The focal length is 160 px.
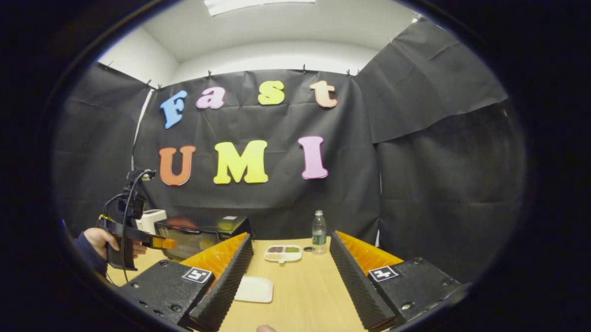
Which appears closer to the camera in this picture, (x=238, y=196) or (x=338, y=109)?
(x=238, y=196)

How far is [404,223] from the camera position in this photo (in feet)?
2.35

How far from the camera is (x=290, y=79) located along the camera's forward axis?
1.16 m

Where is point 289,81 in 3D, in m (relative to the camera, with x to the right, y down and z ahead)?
(-0.040, -0.800, 1.155)

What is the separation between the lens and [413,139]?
0.70m

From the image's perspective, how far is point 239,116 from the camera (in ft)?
3.43

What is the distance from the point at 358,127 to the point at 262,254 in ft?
3.68

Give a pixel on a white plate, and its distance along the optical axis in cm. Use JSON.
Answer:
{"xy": [254, 289], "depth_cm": 33.7}

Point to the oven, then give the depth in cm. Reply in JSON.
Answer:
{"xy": [203, 232], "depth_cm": 41.2}

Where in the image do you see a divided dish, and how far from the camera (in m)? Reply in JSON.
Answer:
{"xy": [282, 253], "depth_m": 0.603}

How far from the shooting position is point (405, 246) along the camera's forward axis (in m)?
0.65

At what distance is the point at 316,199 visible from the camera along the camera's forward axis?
0.97 meters

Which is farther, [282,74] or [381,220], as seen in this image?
[282,74]

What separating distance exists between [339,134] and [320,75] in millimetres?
688

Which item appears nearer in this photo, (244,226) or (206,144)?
(244,226)

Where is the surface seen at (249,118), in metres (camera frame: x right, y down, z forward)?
(-0.321, -0.383, 1.052)

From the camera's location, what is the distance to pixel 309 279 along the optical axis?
16.00 inches

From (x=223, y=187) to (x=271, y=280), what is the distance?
0.70 m

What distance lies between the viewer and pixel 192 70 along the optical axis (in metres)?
1.19

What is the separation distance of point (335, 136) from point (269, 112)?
1.660 feet
